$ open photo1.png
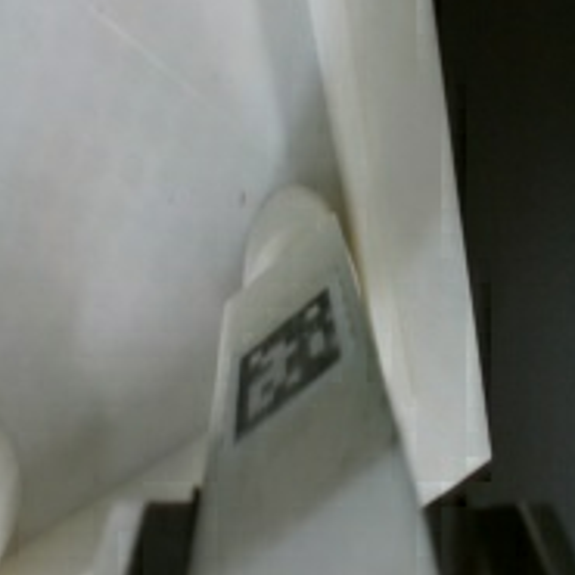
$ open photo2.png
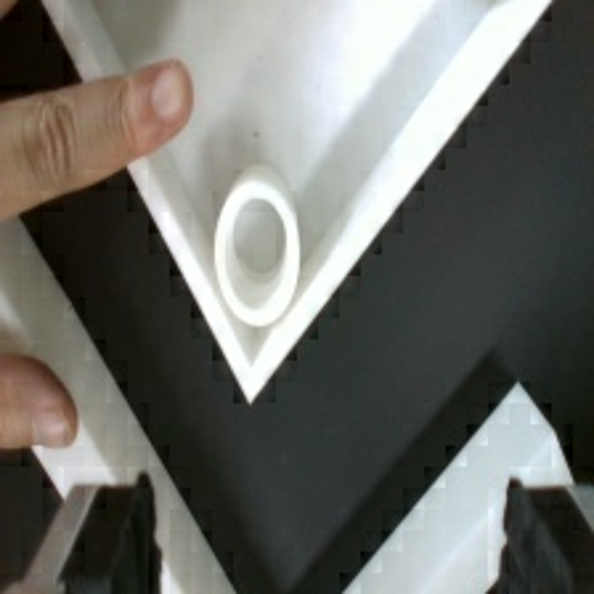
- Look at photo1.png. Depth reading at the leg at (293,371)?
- 9.1 cm, roughly.
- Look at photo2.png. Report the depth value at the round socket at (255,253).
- I'd say 18.7 cm.
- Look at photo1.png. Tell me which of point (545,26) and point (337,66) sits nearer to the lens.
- Point (337,66) is nearer the lens.
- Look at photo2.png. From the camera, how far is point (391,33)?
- It's roughly 17.3 cm from the lens.
